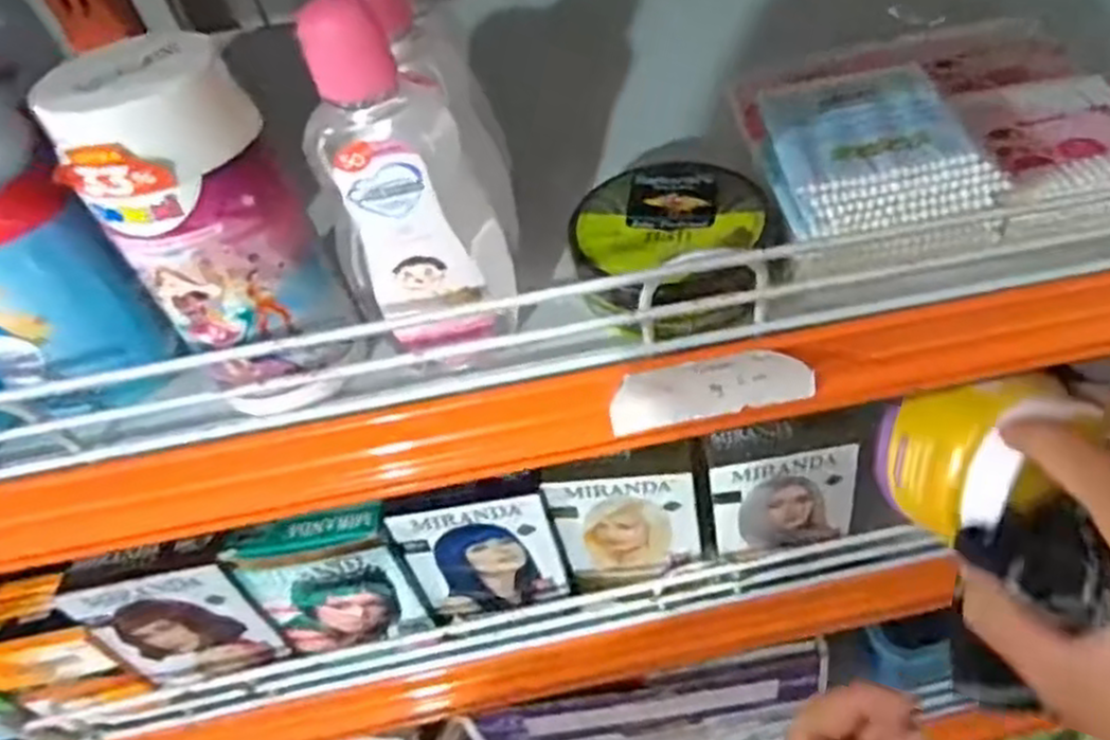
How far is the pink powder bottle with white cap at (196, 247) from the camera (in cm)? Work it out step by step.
Edge pixels: (91, 50), (325, 400)
Physical size: about 12.4 cm
Apparent size = sqrt((325 - 91)^2 + (400 - 50)^2) = 421 px
Focal length: about 810 px
Distance from the camera = focal length * physical size / apparent size = 810 * 12.4 / 421 = 23.9 cm
